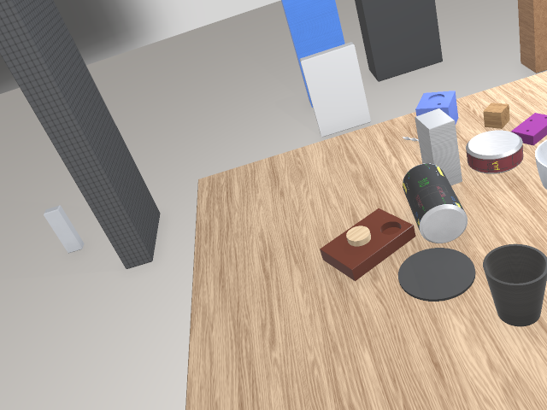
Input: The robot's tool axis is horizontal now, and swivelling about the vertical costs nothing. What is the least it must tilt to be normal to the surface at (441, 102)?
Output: around 83 degrees
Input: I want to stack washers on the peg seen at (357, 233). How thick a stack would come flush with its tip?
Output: around 1.0 centimetres
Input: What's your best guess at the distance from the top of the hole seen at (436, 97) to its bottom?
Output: around 0.4 centimetres
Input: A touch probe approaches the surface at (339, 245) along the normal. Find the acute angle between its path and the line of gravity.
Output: around 0 degrees
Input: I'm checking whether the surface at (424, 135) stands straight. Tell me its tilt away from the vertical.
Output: around 0 degrees
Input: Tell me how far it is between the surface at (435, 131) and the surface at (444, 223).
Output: around 15.4 centimetres
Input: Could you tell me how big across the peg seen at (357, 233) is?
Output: around 3.5 centimetres
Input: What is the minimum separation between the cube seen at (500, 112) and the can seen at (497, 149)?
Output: around 6.1 centimetres
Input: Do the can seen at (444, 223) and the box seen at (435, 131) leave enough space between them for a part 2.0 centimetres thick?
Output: no
